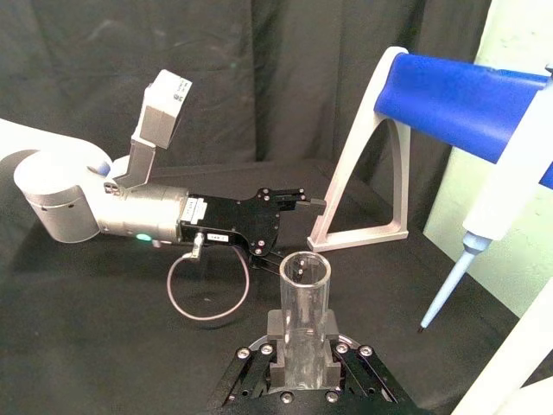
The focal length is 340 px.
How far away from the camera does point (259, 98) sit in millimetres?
747

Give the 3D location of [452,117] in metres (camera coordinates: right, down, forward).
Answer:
(0.163, -0.084, 0.313)

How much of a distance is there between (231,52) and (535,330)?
2.135 feet

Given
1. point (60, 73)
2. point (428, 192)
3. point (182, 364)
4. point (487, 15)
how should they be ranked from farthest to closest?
1. point (428, 192)
2. point (487, 15)
3. point (60, 73)
4. point (182, 364)

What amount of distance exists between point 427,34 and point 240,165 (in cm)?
48.8

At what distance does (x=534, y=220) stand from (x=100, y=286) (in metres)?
0.782

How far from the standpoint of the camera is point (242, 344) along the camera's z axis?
0.353m

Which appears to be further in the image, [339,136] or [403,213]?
[339,136]

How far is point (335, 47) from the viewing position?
2.345 feet

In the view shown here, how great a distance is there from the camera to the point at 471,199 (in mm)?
818

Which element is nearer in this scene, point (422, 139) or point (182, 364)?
point (182, 364)

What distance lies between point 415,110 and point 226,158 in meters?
0.505

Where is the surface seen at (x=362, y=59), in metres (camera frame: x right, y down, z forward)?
(0.188, -0.323, 0.735)

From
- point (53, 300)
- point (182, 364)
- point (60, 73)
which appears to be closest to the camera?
point (182, 364)

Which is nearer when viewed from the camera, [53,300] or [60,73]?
[53,300]

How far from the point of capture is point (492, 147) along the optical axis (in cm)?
27.4

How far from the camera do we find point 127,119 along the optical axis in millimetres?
705

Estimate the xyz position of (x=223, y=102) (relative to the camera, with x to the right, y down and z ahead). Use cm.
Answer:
(-11.1, -22.5, 72.2)

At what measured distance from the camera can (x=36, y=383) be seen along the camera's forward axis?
1.008ft

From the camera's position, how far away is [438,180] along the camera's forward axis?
0.888 meters

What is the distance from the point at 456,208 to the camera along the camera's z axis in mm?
865

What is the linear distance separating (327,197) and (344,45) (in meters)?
0.409

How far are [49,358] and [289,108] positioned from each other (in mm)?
630
